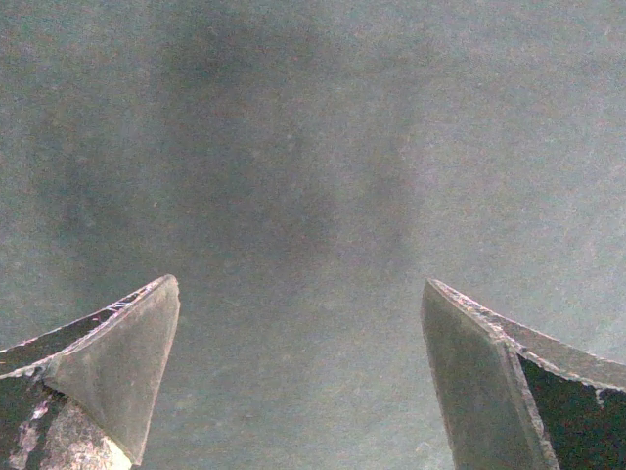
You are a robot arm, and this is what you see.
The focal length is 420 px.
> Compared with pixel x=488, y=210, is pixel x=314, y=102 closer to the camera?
yes
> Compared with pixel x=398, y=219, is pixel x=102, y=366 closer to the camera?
yes
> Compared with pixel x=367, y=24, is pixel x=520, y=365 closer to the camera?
yes
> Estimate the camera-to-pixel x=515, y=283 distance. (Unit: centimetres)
23.9 cm
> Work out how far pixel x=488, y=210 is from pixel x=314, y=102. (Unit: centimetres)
10.9 cm
